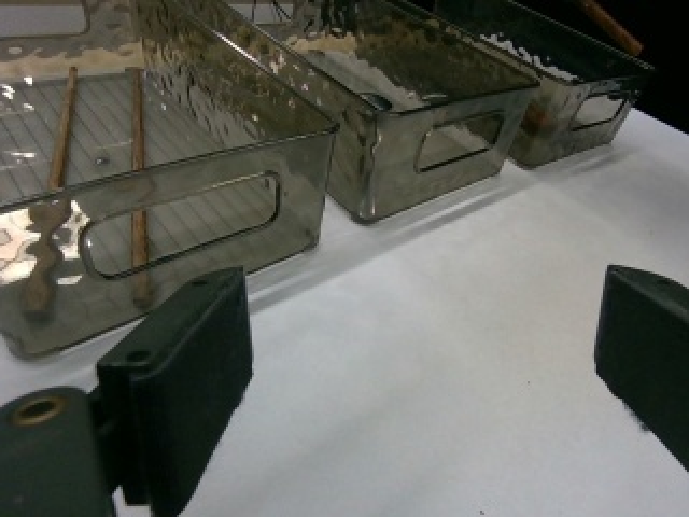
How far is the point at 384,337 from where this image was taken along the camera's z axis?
0.23 metres

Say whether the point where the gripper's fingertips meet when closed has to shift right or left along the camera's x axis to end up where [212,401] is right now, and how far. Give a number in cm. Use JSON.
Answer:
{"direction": "left", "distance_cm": 4.2}

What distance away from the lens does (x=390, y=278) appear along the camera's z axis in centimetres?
26.4

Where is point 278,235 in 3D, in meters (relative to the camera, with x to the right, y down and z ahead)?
(-0.033, -0.012, 0.245)

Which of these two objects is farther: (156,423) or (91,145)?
(91,145)

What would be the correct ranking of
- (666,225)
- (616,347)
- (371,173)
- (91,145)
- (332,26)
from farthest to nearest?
(332,26)
(666,225)
(91,145)
(371,173)
(616,347)

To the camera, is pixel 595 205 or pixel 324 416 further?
pixel 595 205

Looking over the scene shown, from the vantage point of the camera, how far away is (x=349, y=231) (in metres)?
0.29

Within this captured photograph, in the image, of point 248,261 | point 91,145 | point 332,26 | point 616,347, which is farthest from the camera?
point 332,26

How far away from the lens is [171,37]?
13.51 inches

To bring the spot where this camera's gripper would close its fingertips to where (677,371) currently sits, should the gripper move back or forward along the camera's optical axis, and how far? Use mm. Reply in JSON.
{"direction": "back", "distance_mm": 38}

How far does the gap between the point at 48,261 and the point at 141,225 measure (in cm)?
8.5

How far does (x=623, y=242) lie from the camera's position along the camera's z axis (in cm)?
32.6

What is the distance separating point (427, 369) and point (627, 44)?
13.42 inches

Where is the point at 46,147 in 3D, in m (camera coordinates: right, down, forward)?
(-0.184, -0.069, 0.306)

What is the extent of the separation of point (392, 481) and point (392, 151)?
16.9 centimetres

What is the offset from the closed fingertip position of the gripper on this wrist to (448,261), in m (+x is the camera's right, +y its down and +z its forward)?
(0.044, -0.006, 0.170)

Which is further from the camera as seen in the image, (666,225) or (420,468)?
(666,225)

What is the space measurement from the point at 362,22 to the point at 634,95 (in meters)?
0.27

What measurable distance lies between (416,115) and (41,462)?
0.770ft

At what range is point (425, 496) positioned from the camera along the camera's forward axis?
0.18 m

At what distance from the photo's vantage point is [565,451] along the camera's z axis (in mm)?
197

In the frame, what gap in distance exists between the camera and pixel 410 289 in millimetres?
260

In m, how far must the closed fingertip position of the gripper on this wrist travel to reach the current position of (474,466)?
0.11

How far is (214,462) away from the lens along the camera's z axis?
0.18 metres

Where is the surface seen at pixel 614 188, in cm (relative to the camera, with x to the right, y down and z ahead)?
(23.5, -6.1, 38.6)

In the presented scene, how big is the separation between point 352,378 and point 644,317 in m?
0.15
